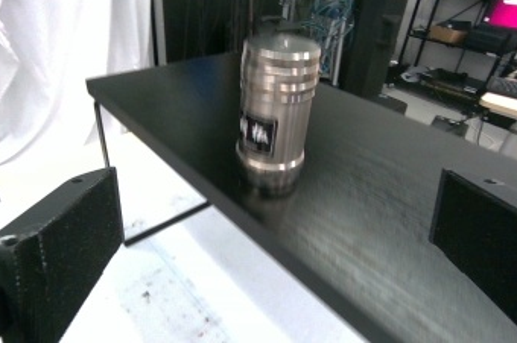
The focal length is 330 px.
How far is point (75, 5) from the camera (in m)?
1.50
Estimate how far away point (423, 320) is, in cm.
13.2
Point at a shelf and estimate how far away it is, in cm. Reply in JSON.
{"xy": [379, 229], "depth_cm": 17.4}
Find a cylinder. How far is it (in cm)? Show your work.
Location: (279, 119)
Opposite edges: (270, 194), (282, 33)
Apparent span = √((282 - 270)² + (194 - 33)²) = 161 px
Actual span ≈ 9.1 cm
Depth = focal length × actual span / apparent span = 330 × 9.1 / 161 = 18.7 cm
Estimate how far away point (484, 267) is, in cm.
7.7
